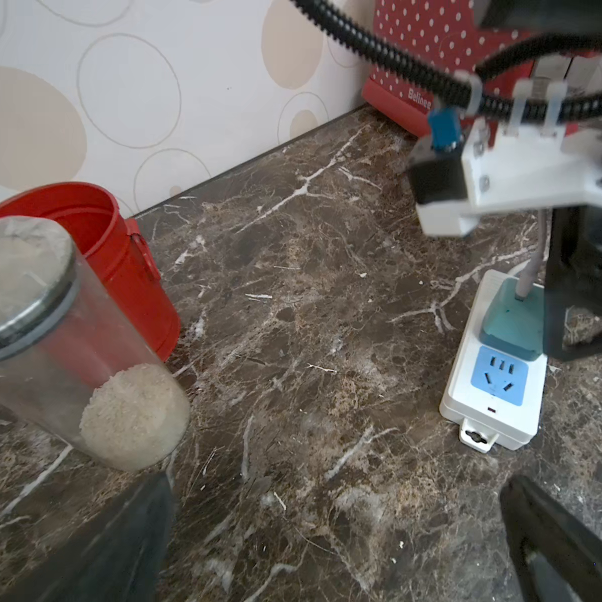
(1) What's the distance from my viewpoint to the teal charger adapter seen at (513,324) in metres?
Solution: 0.225
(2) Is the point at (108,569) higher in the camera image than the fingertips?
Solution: no
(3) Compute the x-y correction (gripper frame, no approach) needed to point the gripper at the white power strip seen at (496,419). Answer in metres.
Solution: 0.106 right, then 0.076 down
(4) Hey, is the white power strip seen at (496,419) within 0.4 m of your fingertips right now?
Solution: yes
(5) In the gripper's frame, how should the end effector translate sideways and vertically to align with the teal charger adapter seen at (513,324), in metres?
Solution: 0.120 right, then 0.027 down
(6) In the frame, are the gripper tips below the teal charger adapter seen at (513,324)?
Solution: yes
